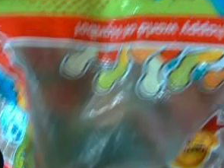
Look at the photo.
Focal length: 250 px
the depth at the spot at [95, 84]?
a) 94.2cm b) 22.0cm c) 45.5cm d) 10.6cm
d)
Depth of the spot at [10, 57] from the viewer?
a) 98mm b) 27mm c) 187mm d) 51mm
a)
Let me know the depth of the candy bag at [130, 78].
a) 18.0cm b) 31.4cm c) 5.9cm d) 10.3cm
d)
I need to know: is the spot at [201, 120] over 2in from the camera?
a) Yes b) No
a)
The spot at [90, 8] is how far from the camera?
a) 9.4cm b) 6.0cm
a)
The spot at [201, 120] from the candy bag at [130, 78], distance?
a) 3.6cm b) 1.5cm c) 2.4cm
a)
